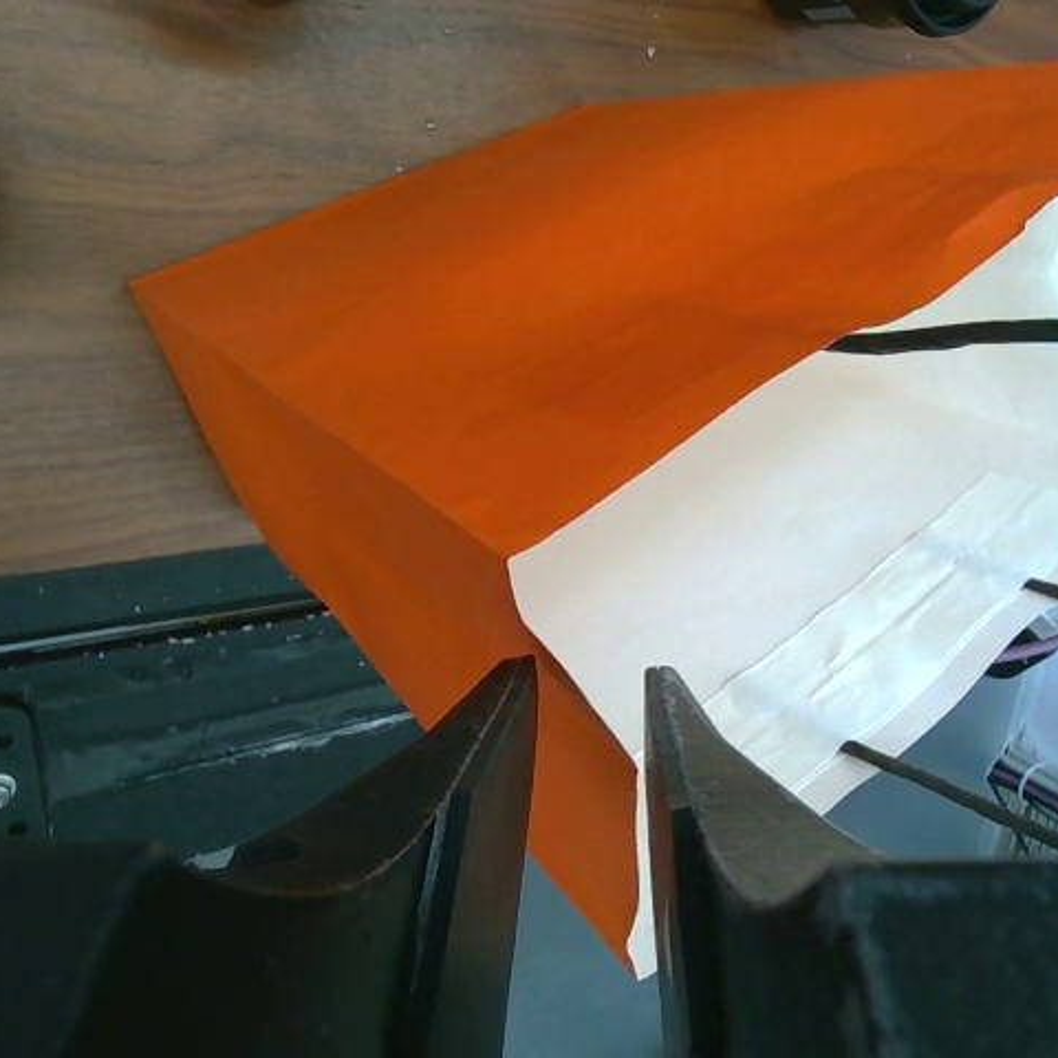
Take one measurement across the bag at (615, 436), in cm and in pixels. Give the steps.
Actual size ~ 25.3 cm
Endpoints: (365, 649), (1053, 64)
Size in pixels = sqrt((1053 - 365)**2 + (649 - 64)**2) = 903 px
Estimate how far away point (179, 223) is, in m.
0.312
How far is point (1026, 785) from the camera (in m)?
0.823
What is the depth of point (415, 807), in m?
0.084
